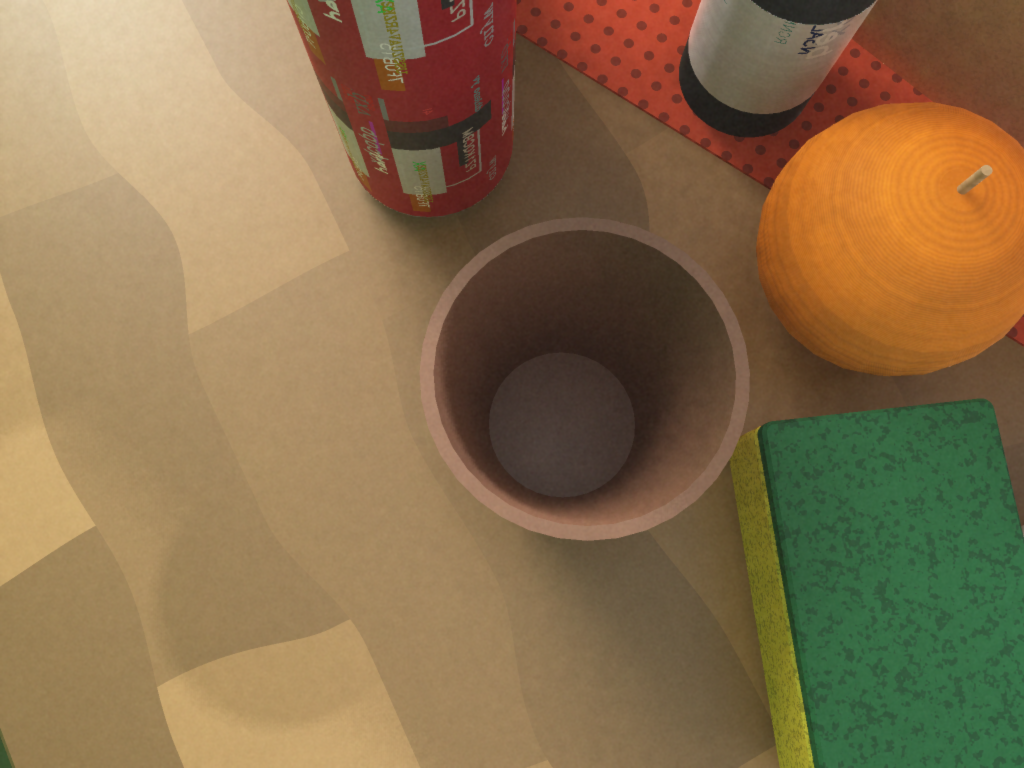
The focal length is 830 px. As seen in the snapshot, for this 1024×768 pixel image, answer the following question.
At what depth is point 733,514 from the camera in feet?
0.816

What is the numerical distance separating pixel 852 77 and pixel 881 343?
0.379 ft

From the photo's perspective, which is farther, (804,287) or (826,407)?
(826,407)

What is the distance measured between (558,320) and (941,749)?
0.469ft

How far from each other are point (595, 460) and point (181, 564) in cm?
12.5

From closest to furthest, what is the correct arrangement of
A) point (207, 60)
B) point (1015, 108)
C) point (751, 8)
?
point (751, 8)
point (1015, 108)
point (207, 60)

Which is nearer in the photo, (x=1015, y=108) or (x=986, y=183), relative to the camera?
(x=986, y=183)

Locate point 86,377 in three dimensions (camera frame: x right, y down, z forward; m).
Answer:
(-0.130, -0.002, 0.255)

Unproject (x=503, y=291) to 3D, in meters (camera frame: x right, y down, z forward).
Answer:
(-0.002, -0.022, 0.202)

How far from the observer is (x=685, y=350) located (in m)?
0.204

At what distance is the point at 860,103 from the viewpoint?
10.83 inches

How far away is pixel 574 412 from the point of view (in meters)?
0.250

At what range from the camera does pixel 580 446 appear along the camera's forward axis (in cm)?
24.8

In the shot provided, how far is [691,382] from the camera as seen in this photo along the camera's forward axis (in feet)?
0.672

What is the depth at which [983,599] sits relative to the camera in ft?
0.684

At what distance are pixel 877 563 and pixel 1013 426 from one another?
0.083 meters

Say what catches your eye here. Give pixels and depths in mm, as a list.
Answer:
- cup [584,378]: 253 mm

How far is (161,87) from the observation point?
0.902 ft
